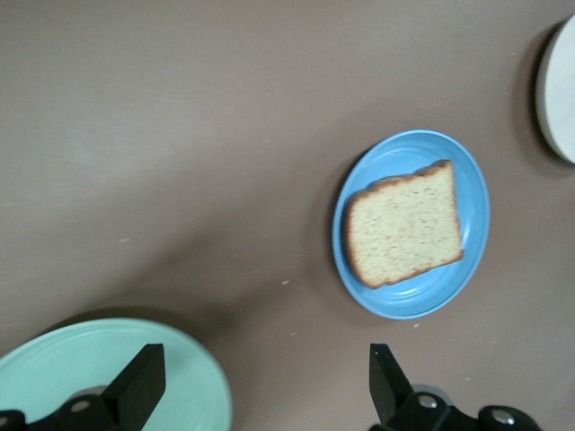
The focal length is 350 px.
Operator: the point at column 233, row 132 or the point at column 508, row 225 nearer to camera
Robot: The point at column 233, row 132.
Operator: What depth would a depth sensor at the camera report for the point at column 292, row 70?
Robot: Approx. 0.320 meters.
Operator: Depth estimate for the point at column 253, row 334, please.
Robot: Approx. 0.340 meters.
